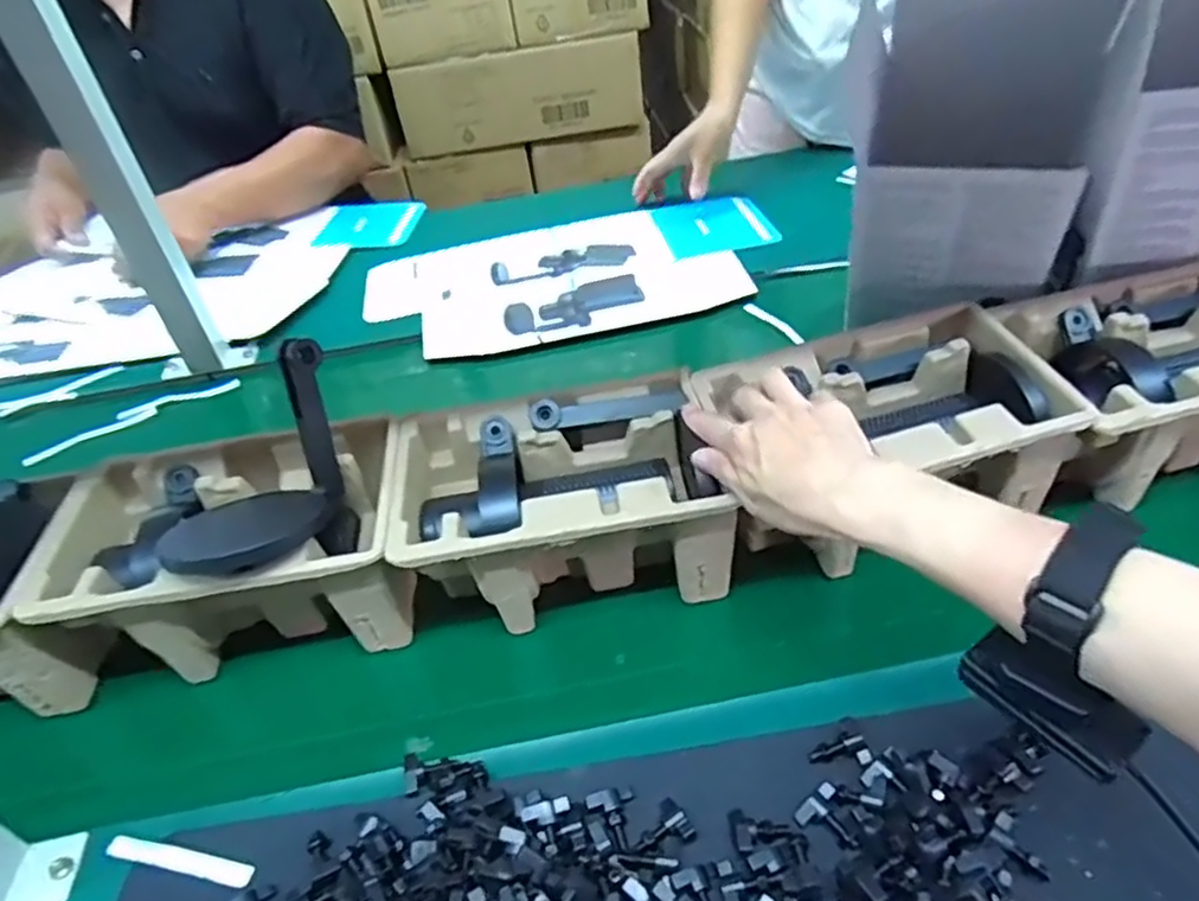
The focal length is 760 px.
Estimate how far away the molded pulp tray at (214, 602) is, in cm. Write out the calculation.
Edges: (17, 595), (385, 534)
True size ~ 26.4 cm
Size in the image = sqrt((385 - 17)**2 + (595 - 534)**2) = 373 px
Depth = focal length * true size / size in the image = 760 * 26.4 / 373 = 53.8 cm
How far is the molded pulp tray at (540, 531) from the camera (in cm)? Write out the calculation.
Edges: (391, 512), (735, 527)
True size ~ 24.7 cm
Size in the image = sqrt((735 - 391)**2 + (527 - 512)**2) = 344 px
Depth = focal length * true size / size in the image = 760 * 24.7 / 344 = 54.6 cm
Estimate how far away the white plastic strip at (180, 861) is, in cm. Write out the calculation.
Edges: (110, 842), (252, 878)
True size ~ 8.3 cm
Size in the image = sqrt((252 - 110)**2 + (878 - 842)**2) = 146 px
Depth = focal length * true size / size in the image = 760 * 8.3 / 146 = 43.2 cm
